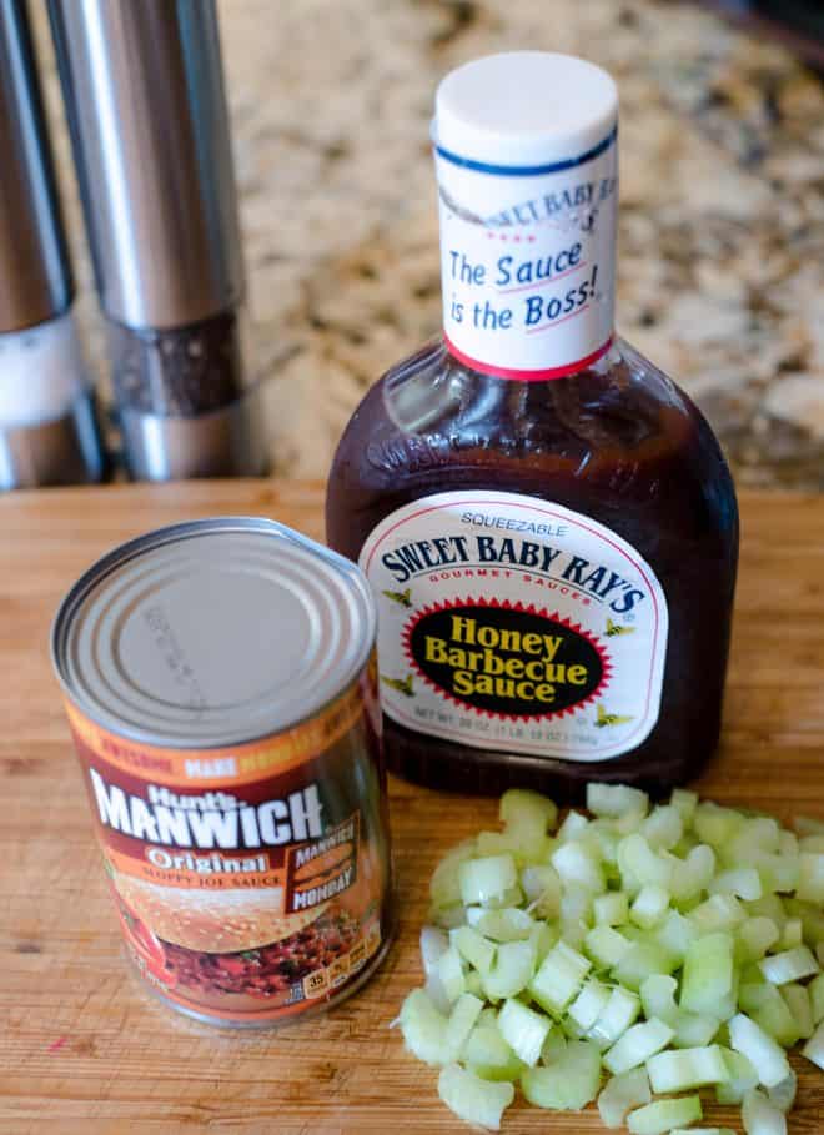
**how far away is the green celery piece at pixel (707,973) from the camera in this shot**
about 55.8 centimeters

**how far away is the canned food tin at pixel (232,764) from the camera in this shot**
about 51.4 centimeters

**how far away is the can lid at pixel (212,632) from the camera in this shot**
about 53.8 centimeters

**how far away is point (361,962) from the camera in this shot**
about 57.9 centimeters

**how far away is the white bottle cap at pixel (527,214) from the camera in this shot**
about 52.3 centimeters

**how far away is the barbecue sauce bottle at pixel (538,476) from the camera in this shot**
about 56.4 centimeters

